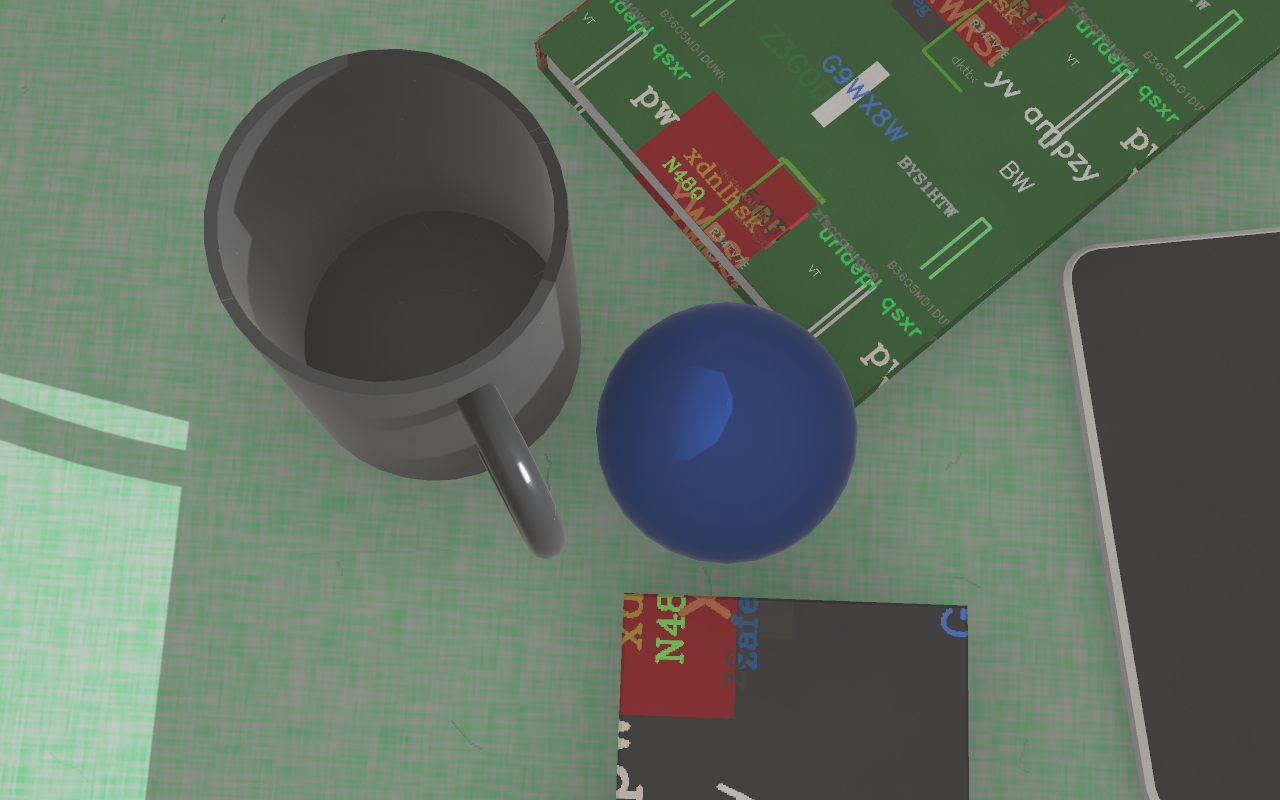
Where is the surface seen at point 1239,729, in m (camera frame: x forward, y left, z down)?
(0.435, -0.157, 0.086)

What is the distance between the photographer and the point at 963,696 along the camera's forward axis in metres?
0.418

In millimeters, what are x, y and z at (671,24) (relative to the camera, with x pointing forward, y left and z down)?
(466, -9, -105)

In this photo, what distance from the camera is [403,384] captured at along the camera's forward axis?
0.355 metres

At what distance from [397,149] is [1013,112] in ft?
0.559

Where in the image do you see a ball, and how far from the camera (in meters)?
[726, 432], 0.392 meters

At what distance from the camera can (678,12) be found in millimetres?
467

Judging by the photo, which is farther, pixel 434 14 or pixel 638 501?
pixel 434 14

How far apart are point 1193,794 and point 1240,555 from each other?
6.5cm

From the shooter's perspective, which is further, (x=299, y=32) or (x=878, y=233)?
(x=299, y=32)

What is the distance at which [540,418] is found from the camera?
0.440 meters

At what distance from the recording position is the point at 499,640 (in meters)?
0.447

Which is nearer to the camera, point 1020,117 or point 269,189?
point 269,189

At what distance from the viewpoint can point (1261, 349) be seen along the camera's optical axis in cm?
45.8

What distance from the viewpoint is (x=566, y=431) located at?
1.508ft

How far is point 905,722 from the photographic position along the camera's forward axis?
41.6cm

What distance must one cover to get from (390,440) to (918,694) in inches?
5.76

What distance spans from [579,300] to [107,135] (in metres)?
0.145
